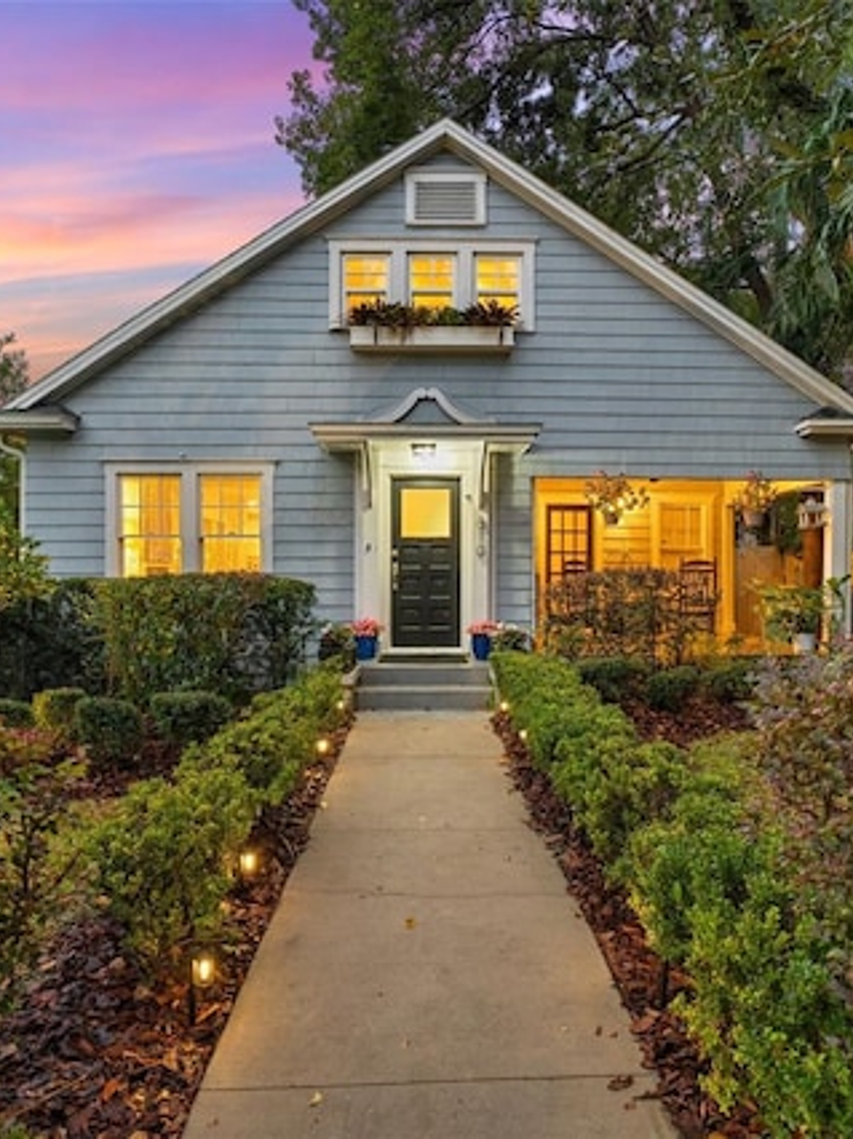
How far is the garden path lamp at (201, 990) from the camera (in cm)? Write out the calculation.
Opposite edges: (203, 950), (198, 1023)
Actual size ≈ 26.3 cm
Size in the image = √((203 - 198)² + (1023 - 950)²) = 73 px
Focal length ≈ 780 px
Distance = focal length × actual size / size in the image = 780 × 26.3 / 73 = 281.0 cm
